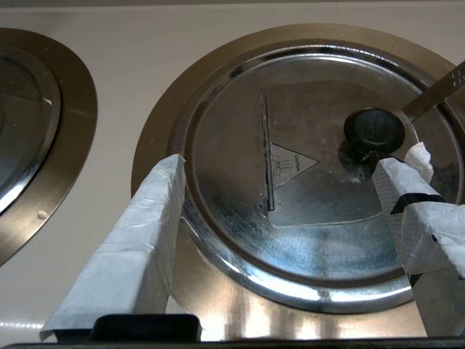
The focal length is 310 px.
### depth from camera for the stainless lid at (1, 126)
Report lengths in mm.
It's 265 millimetres away.

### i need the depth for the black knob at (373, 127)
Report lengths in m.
About 0.223 metres from the camera.

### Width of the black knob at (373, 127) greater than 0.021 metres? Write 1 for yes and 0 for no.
1

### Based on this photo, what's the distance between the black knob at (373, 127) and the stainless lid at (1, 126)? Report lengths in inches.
Estimated: 12.0 inches.

